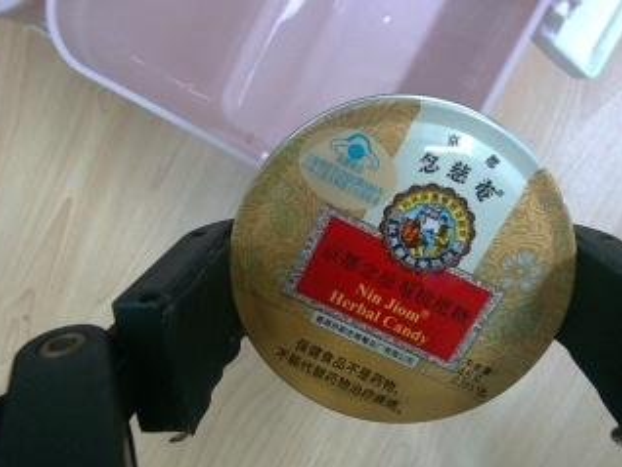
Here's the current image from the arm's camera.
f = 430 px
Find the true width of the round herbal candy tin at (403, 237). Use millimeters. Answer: My estimate is 69 mm.
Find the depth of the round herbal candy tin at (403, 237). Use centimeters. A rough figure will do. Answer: I'd estimate 8 cm.
